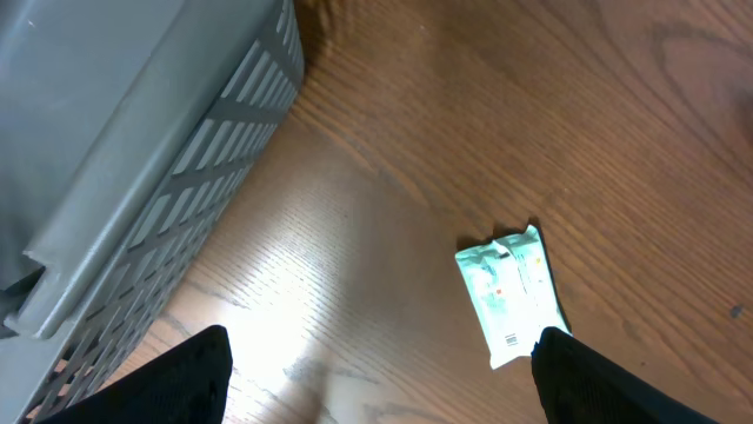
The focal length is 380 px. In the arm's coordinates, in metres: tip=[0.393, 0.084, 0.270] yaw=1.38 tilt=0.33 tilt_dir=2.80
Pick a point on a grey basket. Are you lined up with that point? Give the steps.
Grey basket: at (197, 117)
Going straight down, the gripper lands at: (364, 208)
Offset right in the picture ≈ -0.054 m
Offset up in the picture ≈ 0.060 m
Picture right, in the arm's axes = (cos(yaw), sin(yaw)) = (cos(1.38), sin(1.38)) = (0.190, 0.982)
Picture up, in the arm's axes = (-sin(yaw), cos(yaw)) = (-0.982, 0.190)
Move = offset right × picture right + offset up × picture up = -0.054 × (0.190, 0.982) + 0.060 × (-0.982, 0.190) = (-0.069, -0.042) m
Goal = tip + move = (0.393, 0.084) + (-0.069, -0.042) = (0.324, 0.042) m
Length of the move = √((-0.069)² + (-0.042)²) = 0.081 m
Lined up (within 0.02 m)? 0.081 ≥ 0.02, so no
